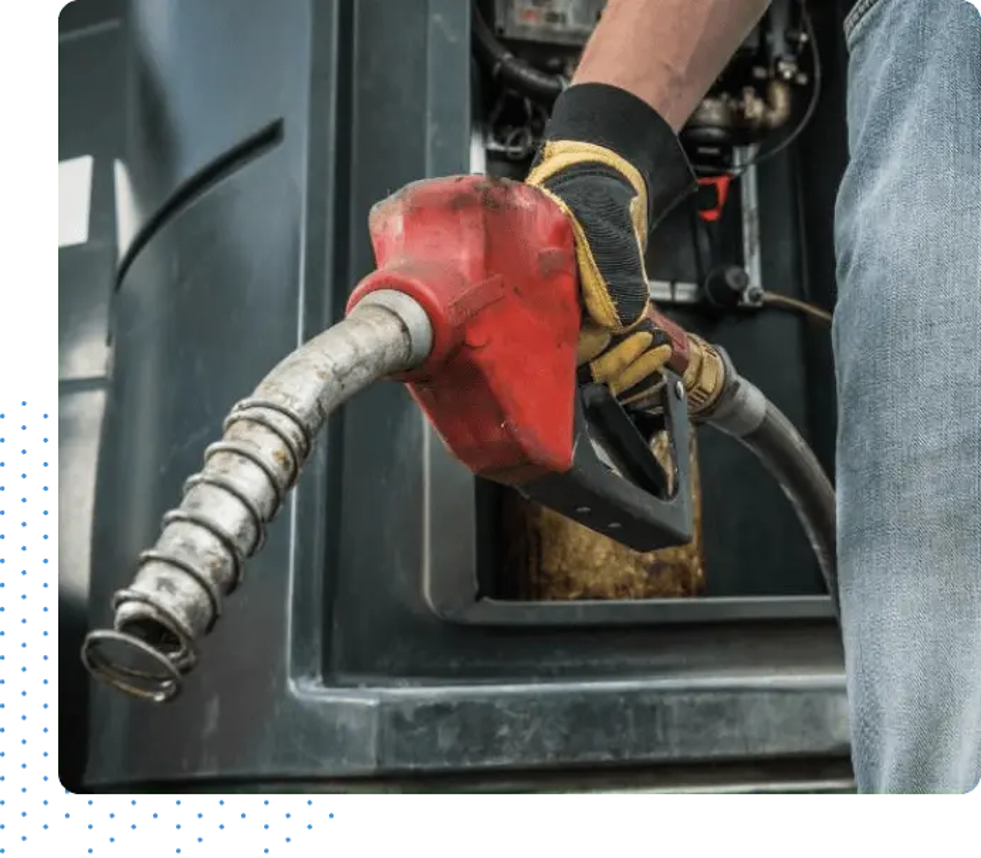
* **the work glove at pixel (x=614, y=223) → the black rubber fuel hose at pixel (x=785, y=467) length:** 0.369 m
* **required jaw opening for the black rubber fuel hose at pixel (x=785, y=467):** 0.032 m
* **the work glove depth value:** 0.981 m
